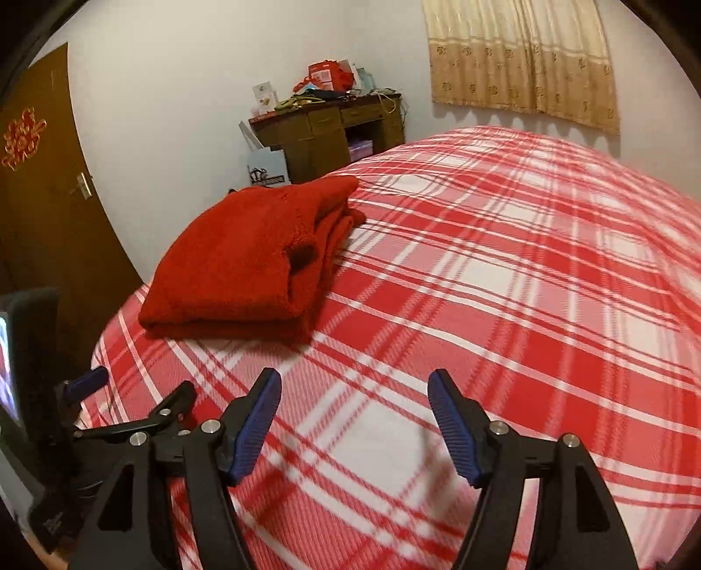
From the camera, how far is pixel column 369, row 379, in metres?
0.152 metres.
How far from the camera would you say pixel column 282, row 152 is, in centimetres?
148.1 centimetres.
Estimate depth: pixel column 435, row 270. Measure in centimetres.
21.6 centimetres.
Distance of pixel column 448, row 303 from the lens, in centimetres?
18.7 centimetres.
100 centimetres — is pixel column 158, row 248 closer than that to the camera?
No.
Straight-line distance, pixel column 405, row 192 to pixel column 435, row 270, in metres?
0.187 metres.
